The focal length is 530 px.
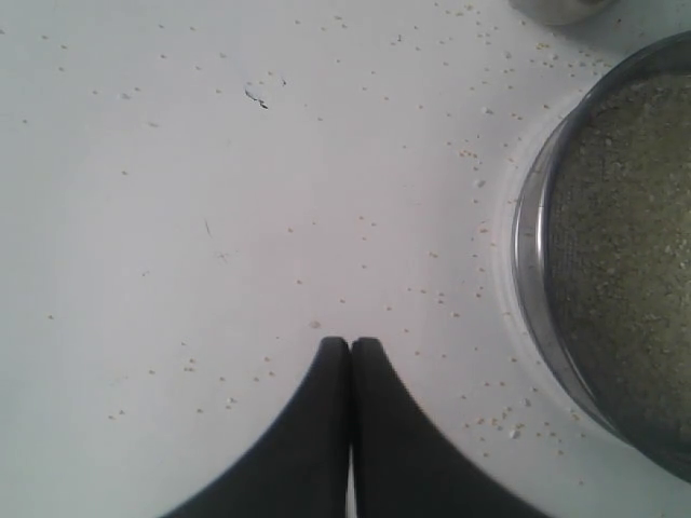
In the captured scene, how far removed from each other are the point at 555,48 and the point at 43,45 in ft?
0.872

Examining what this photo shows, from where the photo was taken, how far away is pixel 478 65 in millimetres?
287

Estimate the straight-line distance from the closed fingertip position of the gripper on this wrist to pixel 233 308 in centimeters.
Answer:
14.8

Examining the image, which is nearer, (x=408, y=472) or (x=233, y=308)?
(x=408, y=472)

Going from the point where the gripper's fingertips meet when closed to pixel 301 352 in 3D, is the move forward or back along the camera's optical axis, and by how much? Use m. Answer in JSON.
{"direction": "forward", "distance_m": 0.137}

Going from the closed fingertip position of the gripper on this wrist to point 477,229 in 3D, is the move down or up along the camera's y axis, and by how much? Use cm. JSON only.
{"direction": "up", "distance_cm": 3.5}

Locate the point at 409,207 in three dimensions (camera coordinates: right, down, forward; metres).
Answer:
(0.034, -0.014, 0.272)

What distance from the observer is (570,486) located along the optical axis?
25.9cm

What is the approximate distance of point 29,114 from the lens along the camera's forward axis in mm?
262

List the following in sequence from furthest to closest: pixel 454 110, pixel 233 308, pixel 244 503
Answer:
pixel 454 110, pixel 233 308, pixel 244 503

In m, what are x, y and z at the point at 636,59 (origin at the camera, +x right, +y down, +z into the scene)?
(0.131, -0.079, 0.241)

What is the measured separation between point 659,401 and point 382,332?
0.141 meters

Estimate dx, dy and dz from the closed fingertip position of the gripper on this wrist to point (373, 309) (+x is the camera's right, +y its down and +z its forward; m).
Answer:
(0.013, 0.005, 0.143)

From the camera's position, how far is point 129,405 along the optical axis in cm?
24.6

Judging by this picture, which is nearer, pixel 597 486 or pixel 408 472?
pixel 408 472

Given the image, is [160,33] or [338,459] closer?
[338,459]

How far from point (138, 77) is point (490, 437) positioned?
249mm

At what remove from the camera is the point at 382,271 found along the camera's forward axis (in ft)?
0.873

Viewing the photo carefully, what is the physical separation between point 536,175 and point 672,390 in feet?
0.412

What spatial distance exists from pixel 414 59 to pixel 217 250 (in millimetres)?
144

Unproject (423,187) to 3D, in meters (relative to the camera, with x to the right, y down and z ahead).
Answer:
(0.041, -0.025, 0.275)

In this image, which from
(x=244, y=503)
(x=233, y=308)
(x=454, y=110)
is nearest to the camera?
(x=244, y=503)

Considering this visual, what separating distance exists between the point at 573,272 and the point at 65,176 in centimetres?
25.4

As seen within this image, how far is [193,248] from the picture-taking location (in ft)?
0.850

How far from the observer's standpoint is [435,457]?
0.073 meters

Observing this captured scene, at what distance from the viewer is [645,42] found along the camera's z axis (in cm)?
29.7

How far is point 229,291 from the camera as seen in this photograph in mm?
258
